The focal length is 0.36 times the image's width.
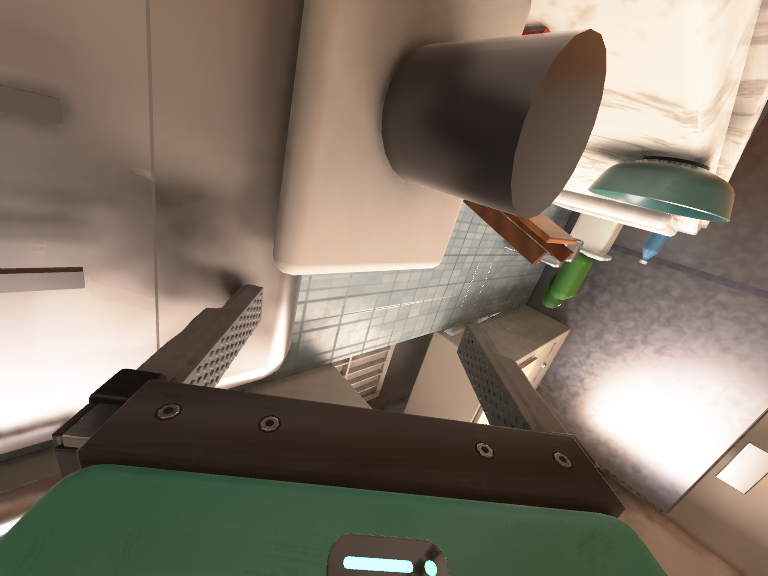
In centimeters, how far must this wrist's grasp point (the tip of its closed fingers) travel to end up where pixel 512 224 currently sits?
41.1

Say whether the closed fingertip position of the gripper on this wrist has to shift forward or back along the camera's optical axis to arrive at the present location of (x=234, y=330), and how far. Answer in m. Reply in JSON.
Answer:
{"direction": "back", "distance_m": 0.044}

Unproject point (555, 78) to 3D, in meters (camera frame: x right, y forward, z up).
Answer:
(0.048, 0.083, 0.059)

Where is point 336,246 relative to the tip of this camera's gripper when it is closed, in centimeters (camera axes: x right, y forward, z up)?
(-1.3, -2.4, 3.8)

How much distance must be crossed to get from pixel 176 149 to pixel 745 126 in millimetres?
594

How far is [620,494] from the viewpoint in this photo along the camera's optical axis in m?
2.26

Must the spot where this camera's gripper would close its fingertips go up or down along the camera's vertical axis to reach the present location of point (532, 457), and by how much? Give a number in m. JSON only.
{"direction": "down", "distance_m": 0.023}

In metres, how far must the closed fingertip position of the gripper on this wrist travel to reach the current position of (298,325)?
0.87

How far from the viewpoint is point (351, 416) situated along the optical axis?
0.07 metres

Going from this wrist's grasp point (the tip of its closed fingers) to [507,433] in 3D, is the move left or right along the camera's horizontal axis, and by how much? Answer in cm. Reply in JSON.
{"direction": "right", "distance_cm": 4.2}

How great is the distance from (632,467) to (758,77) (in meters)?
2.75

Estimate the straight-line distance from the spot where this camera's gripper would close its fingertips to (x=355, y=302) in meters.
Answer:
0.96

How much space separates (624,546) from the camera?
57mm

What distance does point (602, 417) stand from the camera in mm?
2205

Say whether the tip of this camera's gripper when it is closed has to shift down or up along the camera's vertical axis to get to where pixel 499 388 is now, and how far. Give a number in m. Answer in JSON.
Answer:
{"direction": "down", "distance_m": 0.023}

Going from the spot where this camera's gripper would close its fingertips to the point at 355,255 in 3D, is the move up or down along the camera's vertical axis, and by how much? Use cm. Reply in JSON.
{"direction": "up", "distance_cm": 3.5}

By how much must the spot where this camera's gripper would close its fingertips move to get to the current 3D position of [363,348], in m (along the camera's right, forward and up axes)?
(-0.079, 1.118, -0.243)

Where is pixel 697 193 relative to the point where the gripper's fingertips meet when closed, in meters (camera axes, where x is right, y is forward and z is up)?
(0.377, 0.184, 0.129)

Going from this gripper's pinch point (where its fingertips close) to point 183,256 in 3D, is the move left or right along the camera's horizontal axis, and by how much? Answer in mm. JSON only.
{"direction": "left", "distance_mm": 77}

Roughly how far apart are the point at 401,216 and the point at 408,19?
0.08 meters
